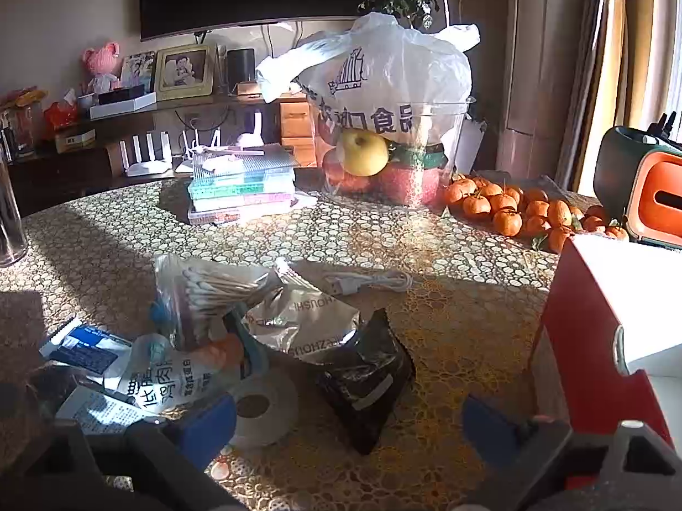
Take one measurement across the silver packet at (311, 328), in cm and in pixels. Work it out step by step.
Physical span ≈ 5.7 cm
Edge pixels: (269, 299), (338, 346)
Apparent span = √((338 − 269)² + (346 − 299)²) = 83 px
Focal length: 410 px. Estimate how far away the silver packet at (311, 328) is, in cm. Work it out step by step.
Distance = focal length × physical span ÷ apparent span = 410 × 5.7 ÷ 83 = 28.2 cm
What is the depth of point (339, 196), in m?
0.55
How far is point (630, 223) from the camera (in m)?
0.45
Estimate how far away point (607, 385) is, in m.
0.16
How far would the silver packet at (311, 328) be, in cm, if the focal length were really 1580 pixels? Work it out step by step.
Distance = focal length × physical span ÷ apparent span = 1580 × 5.7 ÷ 83 = 108.5 cm
